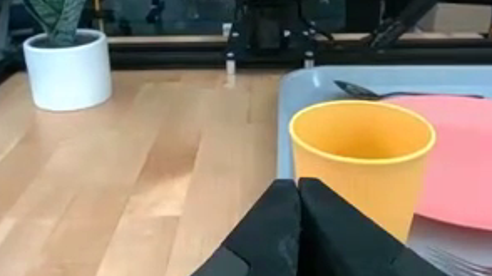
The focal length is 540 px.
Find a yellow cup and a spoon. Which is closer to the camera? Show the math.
Yellow cup: pixel (363, 143), depth ≈ 32.6 cm
Spoon: pixel (357, 87), depth ≈ 63.4 cm
Depths: 32.6 < 63.4
Closer to the camera: yellow cup
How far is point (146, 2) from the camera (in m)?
3.505
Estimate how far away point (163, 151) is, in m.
0.517
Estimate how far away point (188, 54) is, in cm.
74.9
